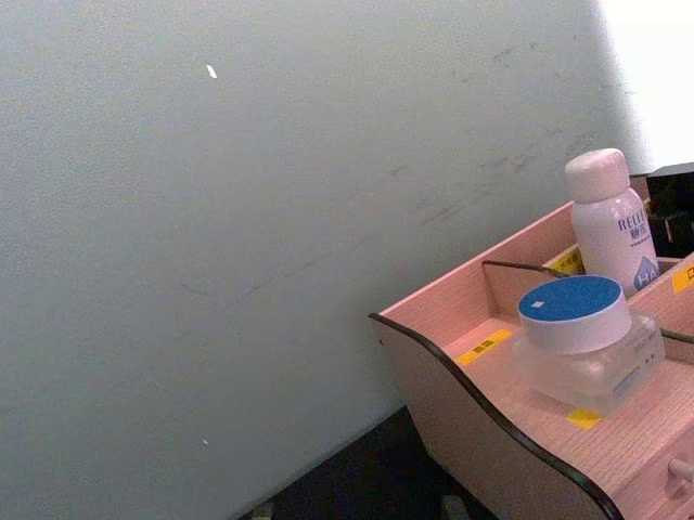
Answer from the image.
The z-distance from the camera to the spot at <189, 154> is 0.337 metres.
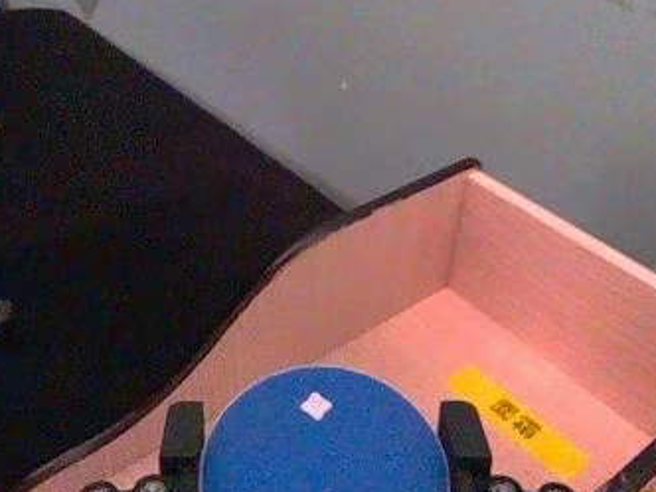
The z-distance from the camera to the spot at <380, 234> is 0.263 metres.
